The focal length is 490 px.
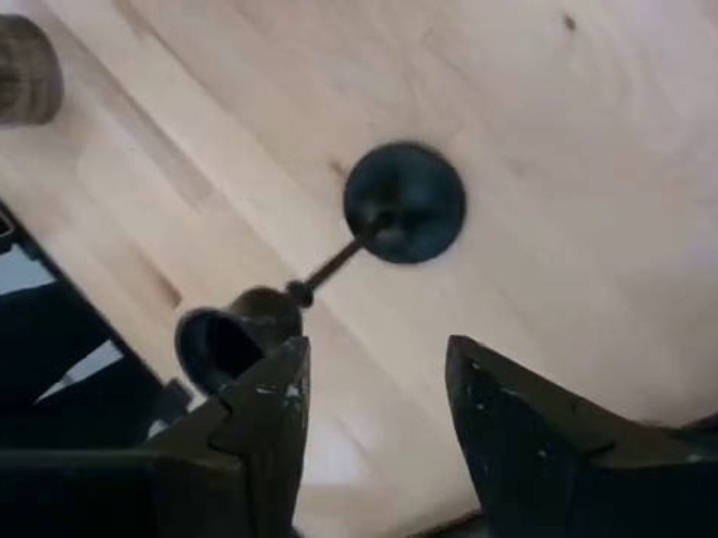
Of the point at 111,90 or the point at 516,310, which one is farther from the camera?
the point at 111,90

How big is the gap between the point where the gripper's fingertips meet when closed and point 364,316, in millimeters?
200

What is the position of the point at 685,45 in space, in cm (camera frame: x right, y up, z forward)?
(13.2, 9.1, 20.4)

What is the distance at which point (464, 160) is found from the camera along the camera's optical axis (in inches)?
9.92

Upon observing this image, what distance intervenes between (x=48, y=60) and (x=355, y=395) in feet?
1.041

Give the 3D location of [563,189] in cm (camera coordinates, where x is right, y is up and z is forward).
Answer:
(9.8, 3.9, 24.0)

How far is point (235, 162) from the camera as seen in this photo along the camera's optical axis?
30.3 centimetres

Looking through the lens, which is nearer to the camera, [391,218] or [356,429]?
[391,218]

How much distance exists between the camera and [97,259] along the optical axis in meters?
0.386

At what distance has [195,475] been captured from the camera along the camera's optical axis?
0.142ft

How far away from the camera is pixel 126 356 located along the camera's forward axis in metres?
0.417

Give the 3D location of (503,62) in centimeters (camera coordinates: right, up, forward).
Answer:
(6.7, 9.6, 22.9)

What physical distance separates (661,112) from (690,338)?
0.110 metres

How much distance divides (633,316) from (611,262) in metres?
0.031

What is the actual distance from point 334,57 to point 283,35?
33 millimetres

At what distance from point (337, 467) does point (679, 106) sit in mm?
310

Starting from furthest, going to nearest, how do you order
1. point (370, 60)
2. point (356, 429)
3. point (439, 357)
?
point (356, 429), point (439, 357), point (370, 60)

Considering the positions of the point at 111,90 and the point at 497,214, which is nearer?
the point at 497,214

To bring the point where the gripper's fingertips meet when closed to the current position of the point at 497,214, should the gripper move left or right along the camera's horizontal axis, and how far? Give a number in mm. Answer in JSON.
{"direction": "right", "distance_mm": 68}

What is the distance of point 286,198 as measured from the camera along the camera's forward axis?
29.8 cm

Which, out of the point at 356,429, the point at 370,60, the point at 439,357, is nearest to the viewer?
the point at 370,60

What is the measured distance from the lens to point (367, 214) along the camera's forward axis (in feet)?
0.897

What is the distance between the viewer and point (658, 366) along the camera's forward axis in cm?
25.5

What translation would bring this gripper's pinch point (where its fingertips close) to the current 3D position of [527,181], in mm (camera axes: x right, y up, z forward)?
(79, 63, 135)

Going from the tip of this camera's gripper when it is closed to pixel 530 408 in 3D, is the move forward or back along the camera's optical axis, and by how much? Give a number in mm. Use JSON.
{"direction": "back", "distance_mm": 40}

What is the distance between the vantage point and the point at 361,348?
31.9 cm

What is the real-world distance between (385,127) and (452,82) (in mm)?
41
